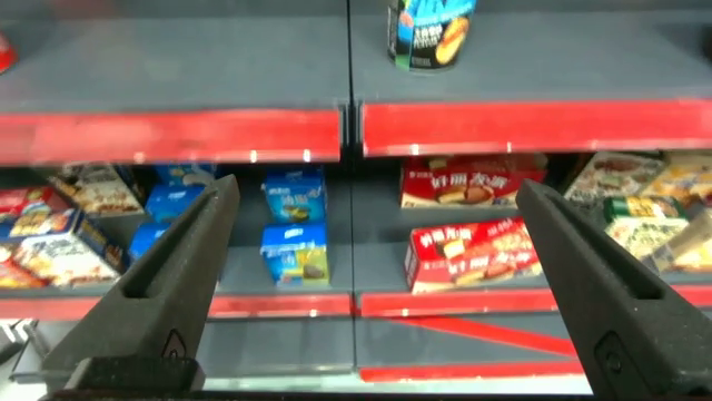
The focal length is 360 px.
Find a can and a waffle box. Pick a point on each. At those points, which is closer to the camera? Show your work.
Can: pixel (428, 22), depth: about 28.7 cm
Waffle box: pixel (56, 245), depth: about 55.4 cm
Depths: 28.7 < 55.4
Closer: can
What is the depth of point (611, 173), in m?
0.649
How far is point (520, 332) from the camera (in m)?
1.007
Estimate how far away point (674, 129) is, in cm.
31.8
